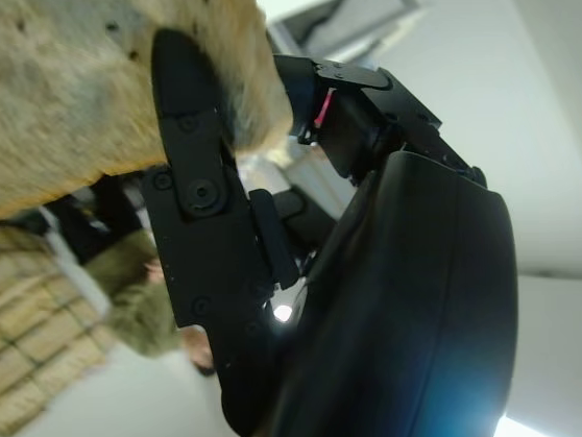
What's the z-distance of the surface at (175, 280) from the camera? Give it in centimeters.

Roughly 7.2 centimeters.

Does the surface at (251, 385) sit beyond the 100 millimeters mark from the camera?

Nope.

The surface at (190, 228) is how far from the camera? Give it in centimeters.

Roughly 7.5 centimeters.

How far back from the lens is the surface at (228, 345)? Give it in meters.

Roughly 0.069 meters.

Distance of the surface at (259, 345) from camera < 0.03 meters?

Nope.

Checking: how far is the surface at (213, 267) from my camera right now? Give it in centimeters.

Roughly 7.3 centimeters.

